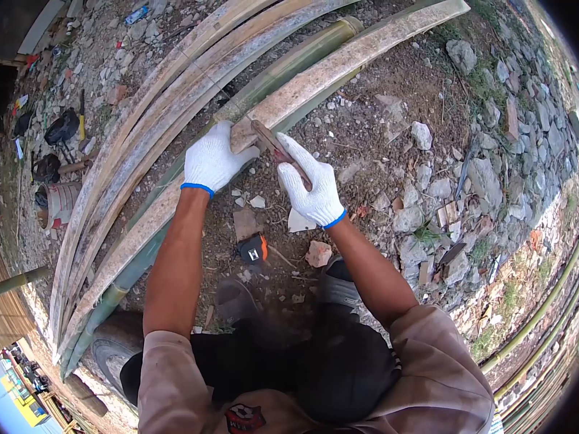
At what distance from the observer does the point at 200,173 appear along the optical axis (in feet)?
1.102

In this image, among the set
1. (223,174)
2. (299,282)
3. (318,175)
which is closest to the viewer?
(318,175)

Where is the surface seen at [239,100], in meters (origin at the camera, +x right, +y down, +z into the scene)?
(-0.103, -0.251, 0.424)

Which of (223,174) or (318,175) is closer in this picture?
(318,175)

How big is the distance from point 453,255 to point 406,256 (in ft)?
0.567

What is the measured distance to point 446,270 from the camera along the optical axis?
523 millimetres

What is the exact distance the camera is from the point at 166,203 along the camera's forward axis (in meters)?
0.405

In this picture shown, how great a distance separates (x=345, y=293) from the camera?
0.515 m

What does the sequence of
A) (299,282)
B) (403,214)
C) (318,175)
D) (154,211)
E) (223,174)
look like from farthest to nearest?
(299,282) > (403,214) > (154,211) > (223,174) > (318,175)

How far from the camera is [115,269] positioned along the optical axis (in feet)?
1.456

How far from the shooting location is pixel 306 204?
1.105 feet

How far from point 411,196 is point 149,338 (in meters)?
0.594

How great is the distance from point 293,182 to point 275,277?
1.108 ft

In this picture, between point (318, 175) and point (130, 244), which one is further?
point (130, 244)

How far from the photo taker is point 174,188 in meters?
0.400

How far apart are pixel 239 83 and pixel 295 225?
403mm

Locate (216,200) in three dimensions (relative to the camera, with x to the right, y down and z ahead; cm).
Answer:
(-18.2, -4.1, 53.7)

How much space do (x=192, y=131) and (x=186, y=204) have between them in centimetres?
31.0

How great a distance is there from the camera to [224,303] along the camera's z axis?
549mm

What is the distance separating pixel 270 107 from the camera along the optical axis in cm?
36.3

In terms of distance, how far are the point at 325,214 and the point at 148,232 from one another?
1.230 ft

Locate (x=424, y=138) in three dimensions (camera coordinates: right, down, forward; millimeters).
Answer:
(340, -191, 454)

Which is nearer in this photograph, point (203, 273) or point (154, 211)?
point (154, 211)
